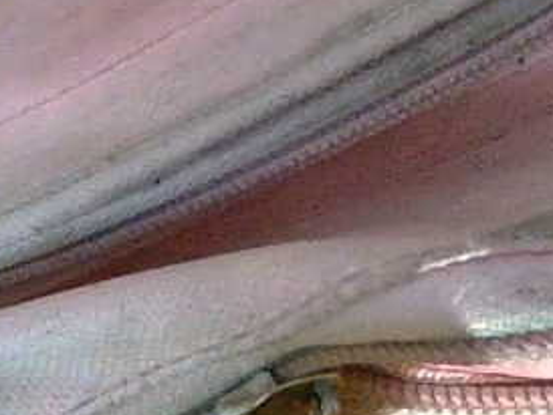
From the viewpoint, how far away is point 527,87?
108 millimetres

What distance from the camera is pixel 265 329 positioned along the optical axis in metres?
0.079

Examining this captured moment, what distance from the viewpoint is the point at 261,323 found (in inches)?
3.12

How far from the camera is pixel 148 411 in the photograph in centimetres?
8.1

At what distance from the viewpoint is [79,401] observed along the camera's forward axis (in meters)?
0.079

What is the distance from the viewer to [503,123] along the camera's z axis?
110 mm

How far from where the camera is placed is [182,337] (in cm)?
8.0

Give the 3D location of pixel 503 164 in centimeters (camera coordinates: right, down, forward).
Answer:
(3.1, -0.6, 10.8)

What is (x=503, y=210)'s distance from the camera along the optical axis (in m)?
0.103

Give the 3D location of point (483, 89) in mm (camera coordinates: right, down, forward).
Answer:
(28, -16, 108)

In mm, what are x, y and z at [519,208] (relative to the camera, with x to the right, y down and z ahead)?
(32, 0, 102)

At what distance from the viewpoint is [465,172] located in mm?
110

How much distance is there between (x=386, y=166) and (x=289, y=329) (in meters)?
0.041

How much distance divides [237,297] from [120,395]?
0.049ft
